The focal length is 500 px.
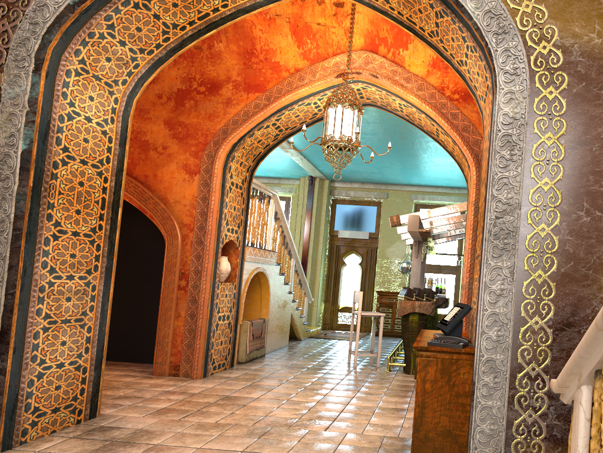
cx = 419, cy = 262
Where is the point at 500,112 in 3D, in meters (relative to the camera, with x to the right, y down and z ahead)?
(0.56, -1.10, 3.68)

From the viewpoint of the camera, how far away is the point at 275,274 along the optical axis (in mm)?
9845

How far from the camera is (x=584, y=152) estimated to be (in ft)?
12.3

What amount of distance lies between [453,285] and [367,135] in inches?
237

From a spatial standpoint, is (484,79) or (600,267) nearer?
(600,267)

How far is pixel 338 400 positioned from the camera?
6.24 meters

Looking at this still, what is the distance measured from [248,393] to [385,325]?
7930 millimetres

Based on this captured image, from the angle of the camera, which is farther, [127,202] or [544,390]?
[127,202]

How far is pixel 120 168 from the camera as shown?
16.4 feet

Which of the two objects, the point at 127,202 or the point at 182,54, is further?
the point at 127,202

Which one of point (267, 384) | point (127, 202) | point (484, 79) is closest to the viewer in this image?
point (484, 79)

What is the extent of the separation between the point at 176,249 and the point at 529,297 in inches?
216

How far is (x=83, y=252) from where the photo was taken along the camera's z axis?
4580 mm

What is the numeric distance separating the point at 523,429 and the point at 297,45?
19.6 feet

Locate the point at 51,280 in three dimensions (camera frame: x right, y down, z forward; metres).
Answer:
(-3.13, 0.15, 4.24)

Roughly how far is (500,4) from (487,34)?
248 millimetres

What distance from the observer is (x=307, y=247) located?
14.3 m

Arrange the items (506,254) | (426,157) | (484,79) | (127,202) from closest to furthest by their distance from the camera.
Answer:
(506,254) → (484,79) → (127,202) → (426,157)

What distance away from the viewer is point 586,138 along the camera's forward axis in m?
3.76

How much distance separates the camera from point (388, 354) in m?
10.7

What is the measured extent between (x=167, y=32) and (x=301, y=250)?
983 cm

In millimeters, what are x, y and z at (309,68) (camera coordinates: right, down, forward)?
(-1640, -2727, 7071)

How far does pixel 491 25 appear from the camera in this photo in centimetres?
374
